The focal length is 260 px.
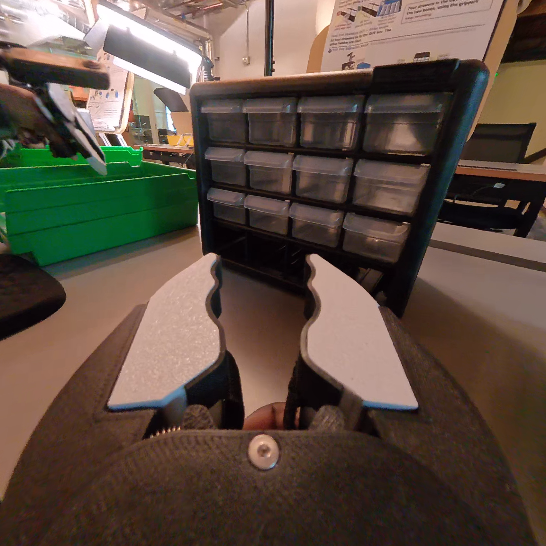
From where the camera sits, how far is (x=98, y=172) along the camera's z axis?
1.510ft

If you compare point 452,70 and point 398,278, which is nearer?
point 452,70

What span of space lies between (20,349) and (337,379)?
278 millimetres

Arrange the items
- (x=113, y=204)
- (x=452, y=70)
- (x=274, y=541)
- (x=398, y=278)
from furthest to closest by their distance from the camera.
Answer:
(x=113, y=204), (x=398, y=278), (x=452, y=70), (x=274, y=541)

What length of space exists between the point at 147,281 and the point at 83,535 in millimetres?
312

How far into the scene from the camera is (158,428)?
0.199 ft

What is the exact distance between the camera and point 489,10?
0.408m

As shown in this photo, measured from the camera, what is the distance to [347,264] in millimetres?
293

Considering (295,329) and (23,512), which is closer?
(23,512)

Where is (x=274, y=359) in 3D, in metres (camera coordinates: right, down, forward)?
(0.000, 0.075, 0.222)

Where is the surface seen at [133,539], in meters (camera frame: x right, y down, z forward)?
(-0.021, 0.041, 0.039)

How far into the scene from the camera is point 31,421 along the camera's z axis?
0.162 m

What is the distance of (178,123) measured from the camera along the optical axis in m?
2.821

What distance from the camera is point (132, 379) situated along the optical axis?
0.215 ft

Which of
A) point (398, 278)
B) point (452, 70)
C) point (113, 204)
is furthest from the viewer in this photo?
point (113, 204)

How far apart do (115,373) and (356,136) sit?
0.775ft

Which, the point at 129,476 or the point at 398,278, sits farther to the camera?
the point at 398,278

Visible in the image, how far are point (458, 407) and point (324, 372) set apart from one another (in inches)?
1.23

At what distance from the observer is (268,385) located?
0.199 m

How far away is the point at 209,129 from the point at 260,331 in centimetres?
23.6

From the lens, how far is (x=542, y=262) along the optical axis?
44.2 centimetres

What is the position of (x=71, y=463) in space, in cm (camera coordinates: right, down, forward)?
(-4.0, 3.8, 5.0)

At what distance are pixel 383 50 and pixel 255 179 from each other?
42.8 cm
